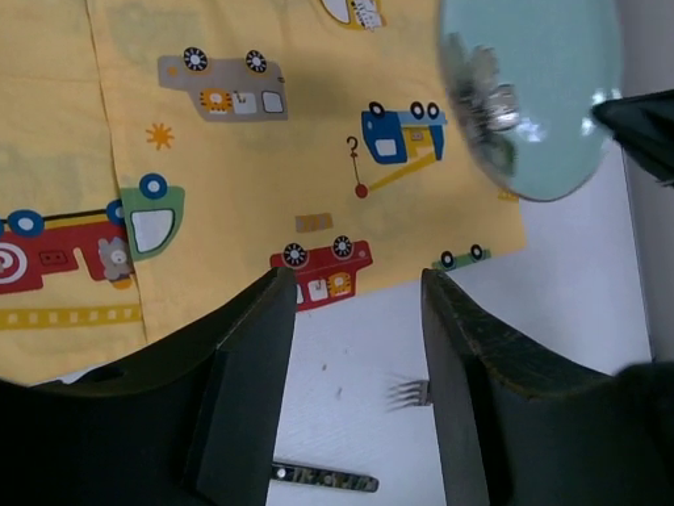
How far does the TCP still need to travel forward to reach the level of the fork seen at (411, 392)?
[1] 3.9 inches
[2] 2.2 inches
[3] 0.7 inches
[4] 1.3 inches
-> 1
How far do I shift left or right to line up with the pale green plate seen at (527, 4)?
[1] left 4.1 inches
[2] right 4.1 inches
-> 2
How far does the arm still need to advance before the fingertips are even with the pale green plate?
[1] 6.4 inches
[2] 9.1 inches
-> 2
